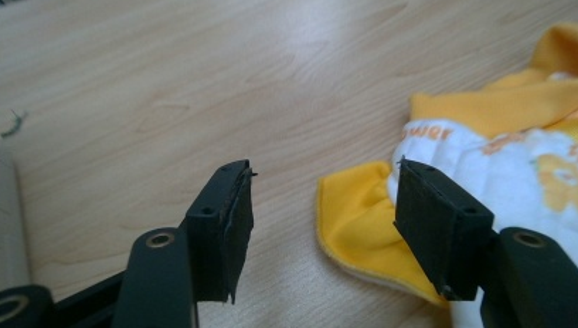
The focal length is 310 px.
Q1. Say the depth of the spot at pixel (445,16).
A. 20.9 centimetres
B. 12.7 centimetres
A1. A

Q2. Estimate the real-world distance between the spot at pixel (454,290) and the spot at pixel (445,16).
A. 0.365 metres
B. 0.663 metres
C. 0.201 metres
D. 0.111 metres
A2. C

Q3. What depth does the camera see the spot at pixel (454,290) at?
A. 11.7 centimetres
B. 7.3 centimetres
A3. B

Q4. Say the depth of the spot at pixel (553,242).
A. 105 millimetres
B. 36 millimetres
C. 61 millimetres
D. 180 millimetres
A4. C

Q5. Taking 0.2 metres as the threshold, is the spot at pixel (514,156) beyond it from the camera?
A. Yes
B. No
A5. B

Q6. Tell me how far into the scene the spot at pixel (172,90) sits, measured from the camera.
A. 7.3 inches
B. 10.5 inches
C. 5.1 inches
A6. A

